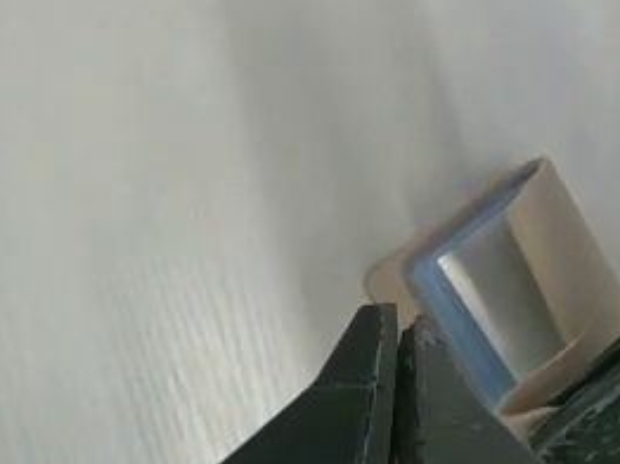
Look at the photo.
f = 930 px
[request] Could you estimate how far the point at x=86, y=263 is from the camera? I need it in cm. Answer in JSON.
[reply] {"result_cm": 24.5}
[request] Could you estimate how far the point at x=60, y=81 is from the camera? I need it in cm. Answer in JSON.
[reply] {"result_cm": 25.1}
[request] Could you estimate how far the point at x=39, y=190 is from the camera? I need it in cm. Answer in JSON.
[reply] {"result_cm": 24.3}
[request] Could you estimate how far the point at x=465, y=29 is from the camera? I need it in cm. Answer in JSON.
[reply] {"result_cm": 31.9}
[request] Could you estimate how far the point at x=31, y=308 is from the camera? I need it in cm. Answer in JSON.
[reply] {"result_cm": 23.7}
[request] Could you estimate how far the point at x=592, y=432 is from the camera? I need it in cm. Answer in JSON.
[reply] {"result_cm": 21.7}
